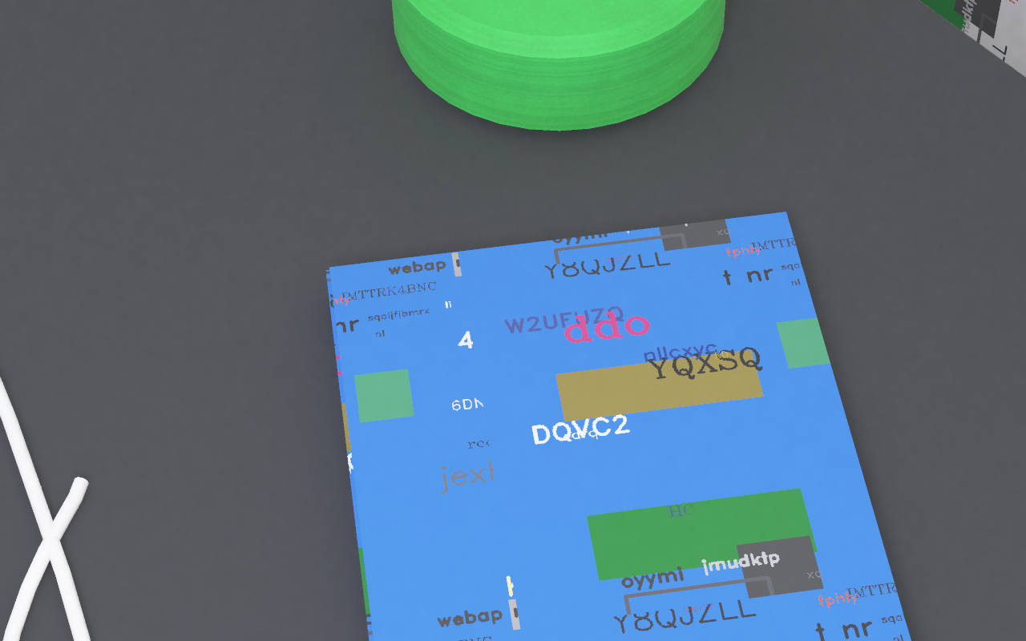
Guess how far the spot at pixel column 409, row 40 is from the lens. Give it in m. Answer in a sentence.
It's roughly 0.619 m from the lens.
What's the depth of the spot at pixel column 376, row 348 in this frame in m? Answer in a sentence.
That's 0.558 m.
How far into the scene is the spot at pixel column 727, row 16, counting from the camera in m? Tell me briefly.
Around 0.645 m.
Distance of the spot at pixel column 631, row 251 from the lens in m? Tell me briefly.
0.576 m or so.
